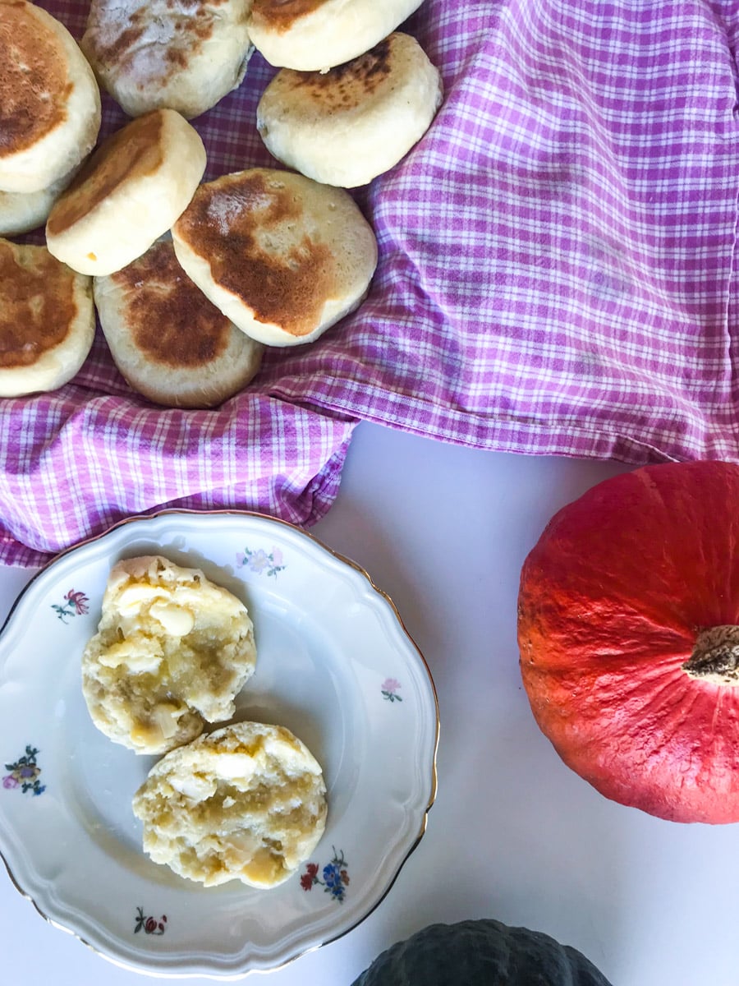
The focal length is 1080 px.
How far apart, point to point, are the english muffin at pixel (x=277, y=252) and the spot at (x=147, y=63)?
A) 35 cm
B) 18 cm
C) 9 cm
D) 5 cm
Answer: C)
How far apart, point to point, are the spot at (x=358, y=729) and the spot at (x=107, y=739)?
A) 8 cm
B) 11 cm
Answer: B)
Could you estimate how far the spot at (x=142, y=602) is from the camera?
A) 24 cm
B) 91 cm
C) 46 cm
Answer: C)
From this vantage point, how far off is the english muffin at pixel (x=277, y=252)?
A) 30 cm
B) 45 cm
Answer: B)
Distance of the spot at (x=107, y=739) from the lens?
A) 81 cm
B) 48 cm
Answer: B)
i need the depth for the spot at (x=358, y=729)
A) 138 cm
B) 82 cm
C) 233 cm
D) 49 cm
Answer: D)
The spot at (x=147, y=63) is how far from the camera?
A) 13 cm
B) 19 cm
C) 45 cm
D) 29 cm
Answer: C)
